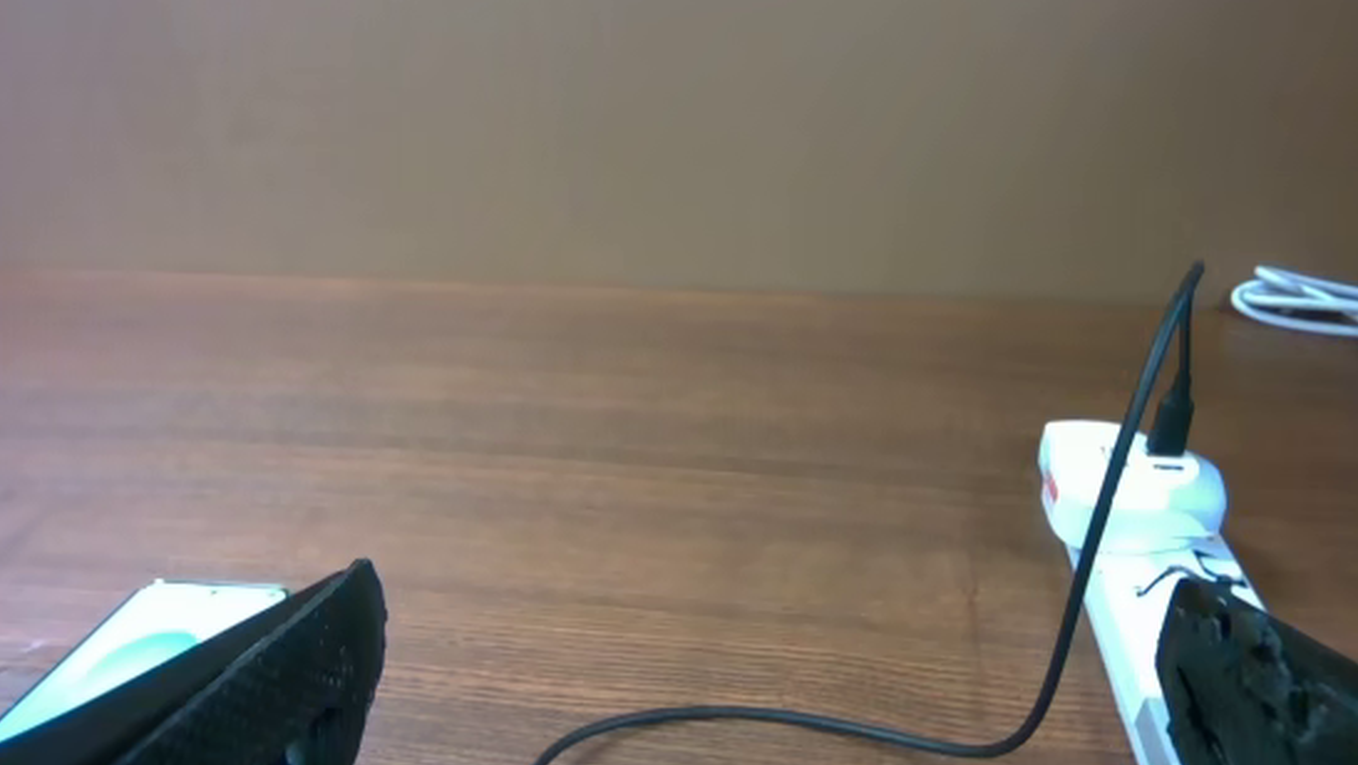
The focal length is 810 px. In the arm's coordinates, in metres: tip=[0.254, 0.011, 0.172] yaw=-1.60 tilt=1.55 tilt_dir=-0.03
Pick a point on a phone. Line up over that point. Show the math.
Phone: at (172, 614)
Going straight down, the gripper lands: below the picture
Error right in the picture ≈ -0.244 m
Error up in the picture ≈ 0.168 m
Picture right, in the arm's axes = (cos(yaw), sin(yaw)) = (cos(-1.60), sin(-1.60)) = (-0.029, -1.000)
Picture up, in the arm's axes = (-sin(yaw), cos(yaw)) = (1.000, -0.029)
Move = error right × picture right + error up × picture up = -0.244 × (-0.029, -1.000) + 0.168 × (1.000, -0.029) = (0.175, 0.239) m
New position = tip + move = (0.254, 0.011) + (0.175, 0.239) = (0.429, 0.250) m
Distance to move = √(0.175² + 0.239²) = 0.296 m
Lined up before the move (within 0.02 m)? 0.296 ≥ 0.02, so no
